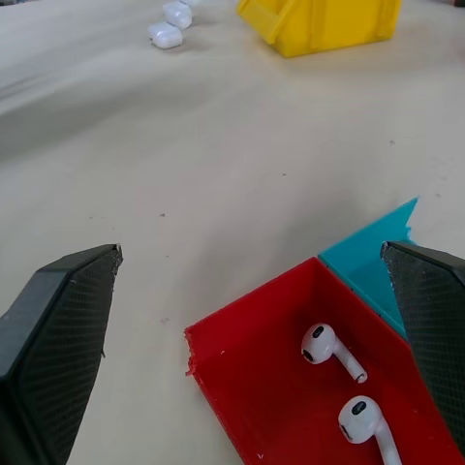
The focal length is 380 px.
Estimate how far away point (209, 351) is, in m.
0.170
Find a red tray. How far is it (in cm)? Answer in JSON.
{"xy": [277, 402], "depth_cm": 15.6}
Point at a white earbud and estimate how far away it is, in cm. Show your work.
Pixel: (361, 420)
Edge pixels: (352, 443), (388, 425)
Apparent size = sqrt((388 - 352)^2 + (443 - 425)^2) = 40 px
Physical size: about 1.5 cm
Distance from the camera = focal length * physical size / apparent size = 380 * 1.5 / 40 = 14.2 cm
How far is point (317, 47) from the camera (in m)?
0.425
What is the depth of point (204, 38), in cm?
50.0
